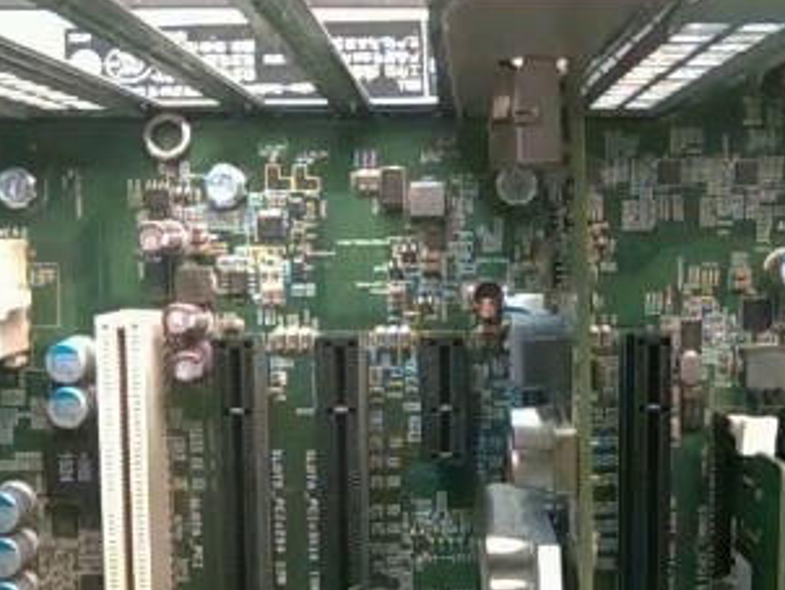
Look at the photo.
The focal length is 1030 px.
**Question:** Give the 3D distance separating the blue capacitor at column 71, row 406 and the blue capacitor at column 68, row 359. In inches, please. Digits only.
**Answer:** 0.4

